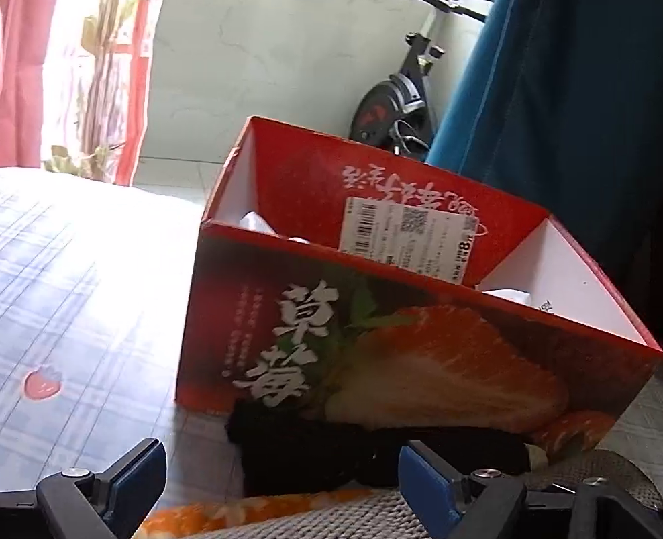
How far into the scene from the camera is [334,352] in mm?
269

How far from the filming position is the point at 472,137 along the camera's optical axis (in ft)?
1.773

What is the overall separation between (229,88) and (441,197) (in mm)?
1700

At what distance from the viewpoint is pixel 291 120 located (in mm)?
2089

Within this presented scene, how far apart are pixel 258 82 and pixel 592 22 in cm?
169.7

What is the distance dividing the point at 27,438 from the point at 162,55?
1.868 m

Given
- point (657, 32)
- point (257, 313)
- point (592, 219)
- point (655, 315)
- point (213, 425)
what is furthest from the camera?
point (655, 315)

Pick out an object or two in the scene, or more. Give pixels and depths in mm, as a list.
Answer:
- exercise bike (396, 99): 1695 mm
- pale green wall (274, 44): 1895 mm
- dark blue curtain (592, 44): 458 mm

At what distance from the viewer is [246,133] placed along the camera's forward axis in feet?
1.281

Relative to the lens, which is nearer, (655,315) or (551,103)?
(551,103)

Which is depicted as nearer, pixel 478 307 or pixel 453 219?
pixel 478 307

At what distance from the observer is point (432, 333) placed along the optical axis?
0.263 meters

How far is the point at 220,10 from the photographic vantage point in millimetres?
1747

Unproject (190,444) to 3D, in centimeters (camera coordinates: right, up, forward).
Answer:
(-8.2, -10.2, 27.3)

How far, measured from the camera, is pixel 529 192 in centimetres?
55.2

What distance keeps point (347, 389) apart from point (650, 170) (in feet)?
1.541

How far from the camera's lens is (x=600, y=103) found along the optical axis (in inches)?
19.05

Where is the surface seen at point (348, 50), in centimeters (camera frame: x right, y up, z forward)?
(8.9, 93.2, 199.3)
